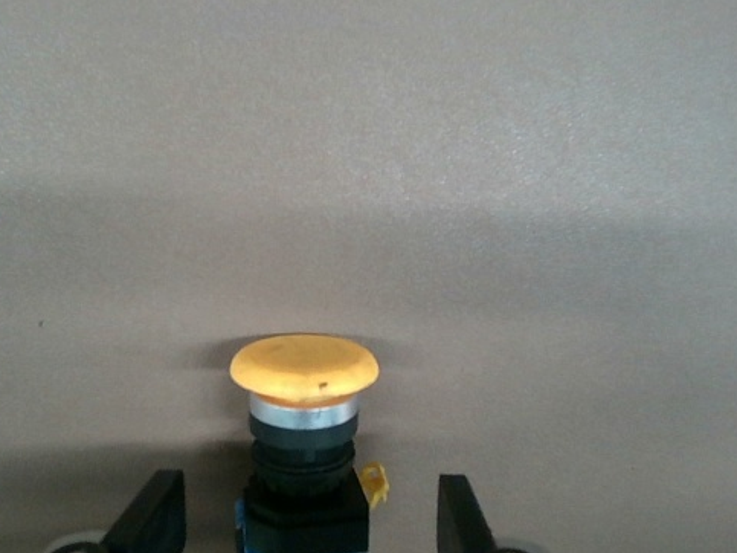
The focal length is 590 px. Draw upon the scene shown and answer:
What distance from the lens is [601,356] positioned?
0.200 meters

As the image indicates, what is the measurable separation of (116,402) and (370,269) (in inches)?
3.24

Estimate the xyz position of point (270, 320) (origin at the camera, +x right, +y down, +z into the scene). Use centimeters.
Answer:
(-2.9, 1.3, 17.2)

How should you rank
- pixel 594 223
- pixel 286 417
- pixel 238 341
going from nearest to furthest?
pixel 286 417, pixel 238 341, pixel 594 223

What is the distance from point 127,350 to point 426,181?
0.325 ft

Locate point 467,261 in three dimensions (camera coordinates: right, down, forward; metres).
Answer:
(0.031, -0.004, 0.184)

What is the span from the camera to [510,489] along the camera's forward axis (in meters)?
0.199

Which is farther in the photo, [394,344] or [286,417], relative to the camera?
[394,344]

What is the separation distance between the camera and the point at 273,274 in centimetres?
17.0

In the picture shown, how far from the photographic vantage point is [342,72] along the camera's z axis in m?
0.168

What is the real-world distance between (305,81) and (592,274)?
10.9 centimetres

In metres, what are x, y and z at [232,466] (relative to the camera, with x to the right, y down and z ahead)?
(-0.041, 0.057, 0.175)

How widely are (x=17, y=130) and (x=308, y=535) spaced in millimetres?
128

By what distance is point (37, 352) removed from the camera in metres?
0.158

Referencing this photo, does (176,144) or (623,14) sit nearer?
(176,144)

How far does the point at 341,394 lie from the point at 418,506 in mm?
67

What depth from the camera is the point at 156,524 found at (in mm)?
132

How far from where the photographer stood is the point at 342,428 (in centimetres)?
15.2

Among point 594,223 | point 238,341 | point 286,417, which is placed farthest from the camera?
point 594,223

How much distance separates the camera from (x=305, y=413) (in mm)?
146

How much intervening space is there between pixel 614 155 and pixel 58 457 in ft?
0.626

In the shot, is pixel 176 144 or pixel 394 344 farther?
pixel 394 344

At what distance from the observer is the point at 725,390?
0.214 meters
